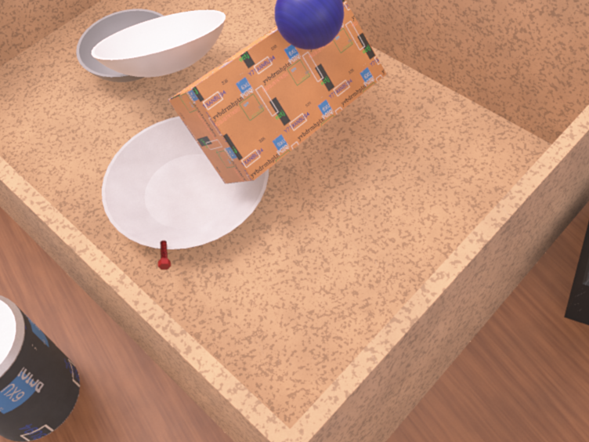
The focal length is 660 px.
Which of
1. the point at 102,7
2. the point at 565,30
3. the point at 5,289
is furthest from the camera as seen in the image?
the point at 102,7

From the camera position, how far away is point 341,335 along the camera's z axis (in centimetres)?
53.1

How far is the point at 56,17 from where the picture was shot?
77.3 cm

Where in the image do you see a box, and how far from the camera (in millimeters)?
(274,98), 552 millimeters

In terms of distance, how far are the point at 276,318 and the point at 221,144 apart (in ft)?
0.493

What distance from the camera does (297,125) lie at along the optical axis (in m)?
0.563

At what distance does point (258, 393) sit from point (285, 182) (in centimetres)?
20.3

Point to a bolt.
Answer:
[164,260]

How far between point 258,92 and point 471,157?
212 mm

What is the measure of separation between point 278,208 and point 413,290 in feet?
0.477

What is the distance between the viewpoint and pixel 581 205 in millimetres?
564

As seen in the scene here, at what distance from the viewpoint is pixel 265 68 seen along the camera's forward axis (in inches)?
21.58

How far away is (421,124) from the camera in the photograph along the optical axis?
0.645m

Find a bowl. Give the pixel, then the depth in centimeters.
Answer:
(160,39), 70.0 centimeters

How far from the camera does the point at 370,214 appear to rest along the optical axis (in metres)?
0.592

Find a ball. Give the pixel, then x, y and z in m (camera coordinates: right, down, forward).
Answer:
(308,14), at (0.011, -0.159, 0.510)

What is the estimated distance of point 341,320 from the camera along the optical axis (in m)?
0.538

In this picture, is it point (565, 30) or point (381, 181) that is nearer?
point (565, 30)

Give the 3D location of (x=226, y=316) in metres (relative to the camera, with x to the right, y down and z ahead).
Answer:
(-0.056, 0.079, 0.550)

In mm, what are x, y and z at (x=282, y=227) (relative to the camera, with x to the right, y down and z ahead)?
(-11, 6, 594)

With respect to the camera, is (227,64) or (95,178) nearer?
(227,64)
